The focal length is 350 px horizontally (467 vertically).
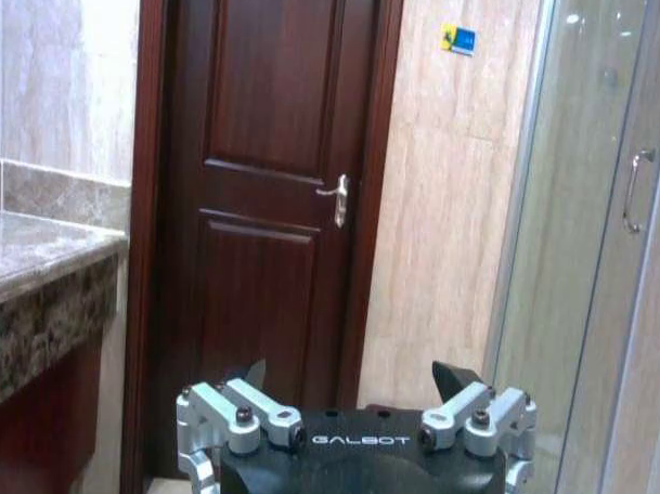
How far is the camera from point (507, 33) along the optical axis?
1.197 metres

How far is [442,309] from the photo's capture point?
1269 mm

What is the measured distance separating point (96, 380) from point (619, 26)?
1754mm

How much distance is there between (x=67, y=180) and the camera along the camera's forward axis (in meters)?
1.074

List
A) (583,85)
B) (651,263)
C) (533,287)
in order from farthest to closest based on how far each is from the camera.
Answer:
(533,287)
(583,85)
(651,263)

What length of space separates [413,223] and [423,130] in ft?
0.781

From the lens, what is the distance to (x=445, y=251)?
4.097ft

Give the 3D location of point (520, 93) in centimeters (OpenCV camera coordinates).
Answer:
(66.0, -39.8, 122.2)

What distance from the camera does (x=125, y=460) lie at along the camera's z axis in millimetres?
1178

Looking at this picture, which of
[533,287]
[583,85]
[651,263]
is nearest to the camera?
[651,263]

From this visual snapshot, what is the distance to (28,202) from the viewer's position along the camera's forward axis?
3.496 ft

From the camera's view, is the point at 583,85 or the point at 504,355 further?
the point at 504,355

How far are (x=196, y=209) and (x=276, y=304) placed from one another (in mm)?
377

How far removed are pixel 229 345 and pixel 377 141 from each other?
75.9 cm

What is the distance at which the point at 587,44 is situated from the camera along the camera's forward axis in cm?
109.4

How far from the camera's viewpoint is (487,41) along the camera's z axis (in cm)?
119.3

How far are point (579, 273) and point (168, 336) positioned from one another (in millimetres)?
1348

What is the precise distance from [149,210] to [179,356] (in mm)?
421

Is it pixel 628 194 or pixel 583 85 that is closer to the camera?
pixel 628 194

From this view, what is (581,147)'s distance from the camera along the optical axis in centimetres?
107.3

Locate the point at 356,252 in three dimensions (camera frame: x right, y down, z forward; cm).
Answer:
(9.0, 1.6, 122.9)

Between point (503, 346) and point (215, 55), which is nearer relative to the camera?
point (215, 55)

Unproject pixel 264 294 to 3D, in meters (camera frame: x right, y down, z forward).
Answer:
(-0.237, 0.129, 1.290)
